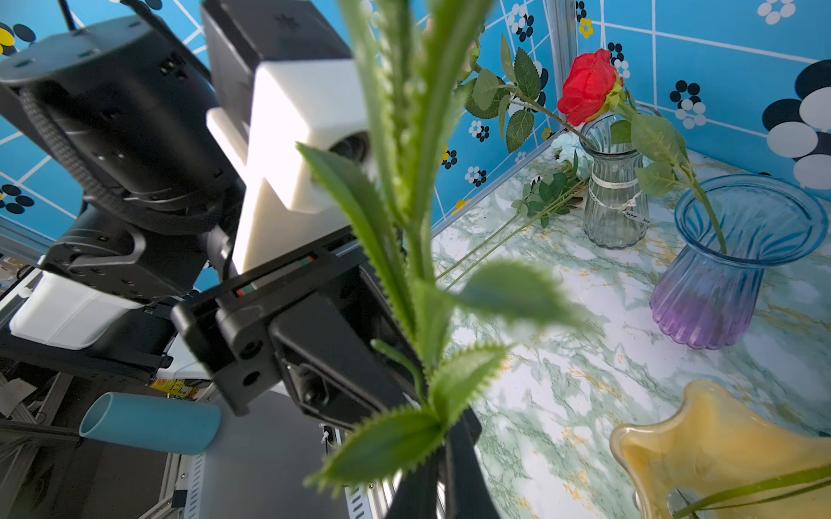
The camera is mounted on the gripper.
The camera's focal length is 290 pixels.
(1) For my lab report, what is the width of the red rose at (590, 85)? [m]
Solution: Around 0.05 meters across.
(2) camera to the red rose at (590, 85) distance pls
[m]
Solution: 0.33 meters or so.
